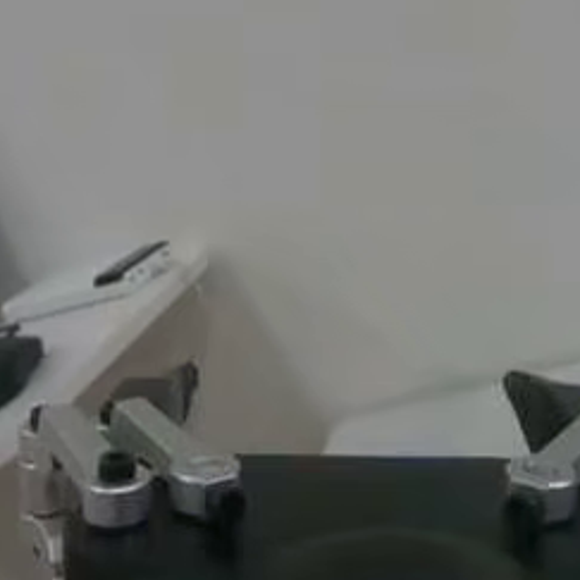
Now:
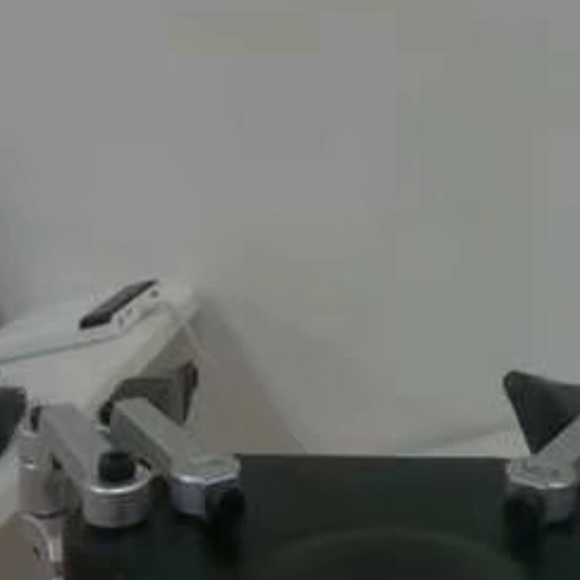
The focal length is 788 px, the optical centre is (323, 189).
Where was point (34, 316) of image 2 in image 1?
[53, 279]
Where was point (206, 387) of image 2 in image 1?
[217, 344]
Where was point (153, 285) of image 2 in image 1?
[164, 245]
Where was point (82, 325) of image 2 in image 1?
[97, 283]
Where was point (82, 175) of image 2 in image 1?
[95, 144]
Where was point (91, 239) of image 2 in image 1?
[106, 205]
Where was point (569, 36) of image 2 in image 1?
out of view
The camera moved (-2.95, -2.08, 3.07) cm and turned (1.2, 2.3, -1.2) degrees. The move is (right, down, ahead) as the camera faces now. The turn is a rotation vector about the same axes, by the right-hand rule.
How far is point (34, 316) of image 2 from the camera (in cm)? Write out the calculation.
Same point in image 1: (53, 279)
Lens distortion: small
Without the rotation = (53, 279) rotated by (-1.2, -2.3, 1.2) degrees = (14, 291)
Parallax in y = 291 − 316 = -25 px
Pixels from centre = 291 − 189 = 102 px
Depth = (focal length × move down − pixels from centre × move ahead) / parallax = (788 × (-2.08) − 102 × 3.07) / (-25) = (-1639.04 − 313.14) / (-25) = -1952.18 / (-25) = 78.1 cm
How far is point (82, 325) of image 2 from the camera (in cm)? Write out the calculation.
Same point in image 1: (97, 283)
Lens distortion: small
Without the rotation = (97, 283) rotated by (-1.2, -2.3, 1.2) degrees = (60, 296)
Parallax in y = 296 − 325 = -29 px
Pixels from centre = 296 − 189 = 107 px
Depth = (focal length × move down − pixels from centre × move ahead) / parallax = (788 × (-2.08) − 107 × 3.07) / (-29) = (-1639.04 − 328.49) / (-29) = -1967.53 / (-29) = 67.8 cm
